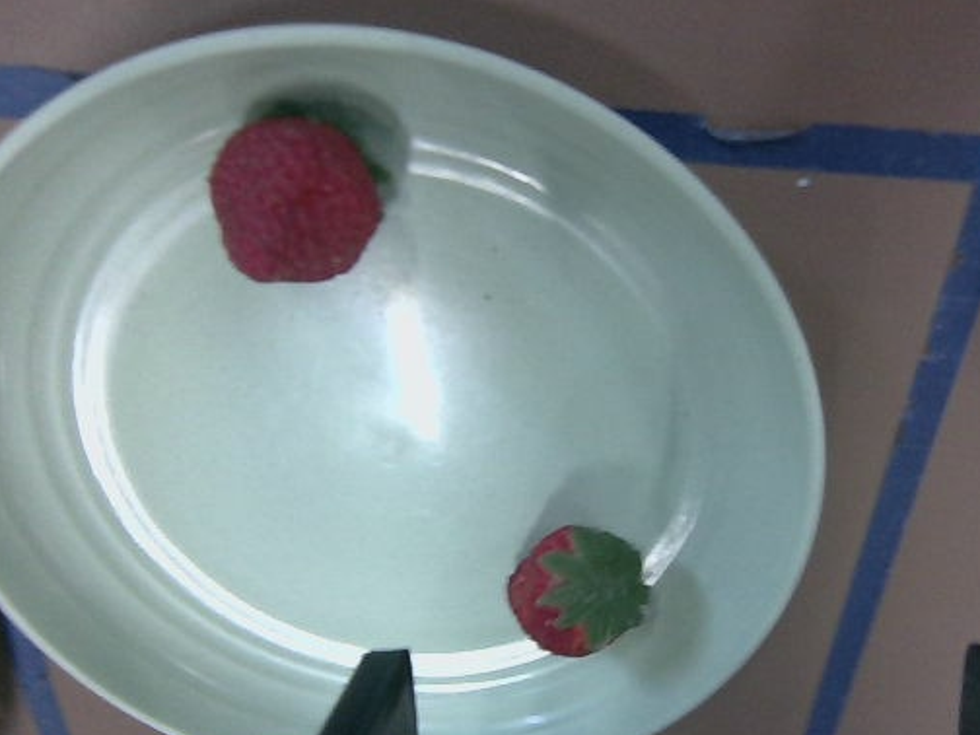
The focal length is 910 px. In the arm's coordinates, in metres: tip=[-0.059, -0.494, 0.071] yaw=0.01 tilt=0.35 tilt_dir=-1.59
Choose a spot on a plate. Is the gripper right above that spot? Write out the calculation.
Plate: at (374, 428)
Going straight down, the gripper lands at: (674, 460)
Offset right in the picture ≈ -0.070 m
Offset up in the picture ≈ 0.010 m
Picture right, in the arm's axes = (cos(yaw), sin(yaw)) = (cos(0.01), sin(0.01)) = (1.000, 0.010)
Picture up, in the arm's axes = (-sin(yaw), cos(yaw)) = (-0.010, 1.000)
Move = offset right · picture right + offset up · picture up = -0.070 · (1.000, 0.010) + 0.010 · (-0.010, 1.000) = (-0.070, 0.009) m
New position = tip + move = (-0.059, -0.494) + (-0.070, 0.009) = (-0.129, -0.485) m
Distance to move = √((-0.070)² + 0.009²) = 0.071 m
Lined up (within 0.02 m)? 0.071 ≥ 0.02, so no
